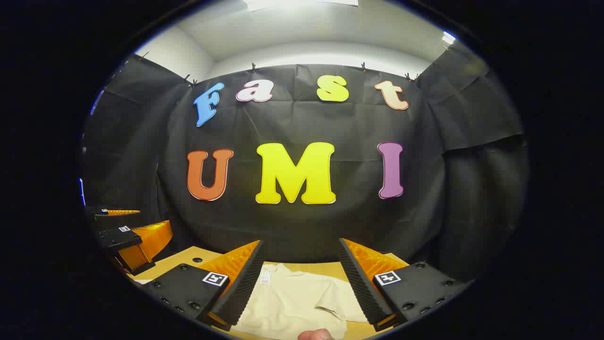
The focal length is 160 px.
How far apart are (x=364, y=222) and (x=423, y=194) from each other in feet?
1.299

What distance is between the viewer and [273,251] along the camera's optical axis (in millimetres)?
623

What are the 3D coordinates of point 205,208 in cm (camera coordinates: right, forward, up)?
(-49.9, 65.0, -20.5)

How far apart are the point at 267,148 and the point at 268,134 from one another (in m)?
0.089

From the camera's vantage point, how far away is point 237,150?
683 mm

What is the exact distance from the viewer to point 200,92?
0.730m

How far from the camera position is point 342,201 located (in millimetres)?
636

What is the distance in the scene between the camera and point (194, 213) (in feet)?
2.128

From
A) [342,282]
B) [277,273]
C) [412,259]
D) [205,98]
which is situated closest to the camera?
[342,282]

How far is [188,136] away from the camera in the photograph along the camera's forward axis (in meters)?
0.698

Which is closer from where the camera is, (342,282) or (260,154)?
(342,282)

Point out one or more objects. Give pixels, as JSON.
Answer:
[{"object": "rumpled sleeve", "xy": [337, 295]}]

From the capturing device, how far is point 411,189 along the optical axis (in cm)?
63.4

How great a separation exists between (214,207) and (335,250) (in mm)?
633

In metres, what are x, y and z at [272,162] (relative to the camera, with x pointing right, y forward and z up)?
(-0.136, 0.663, 0.059)

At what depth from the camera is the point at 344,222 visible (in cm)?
62.9

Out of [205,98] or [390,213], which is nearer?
[390,213]

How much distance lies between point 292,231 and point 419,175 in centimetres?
72.6
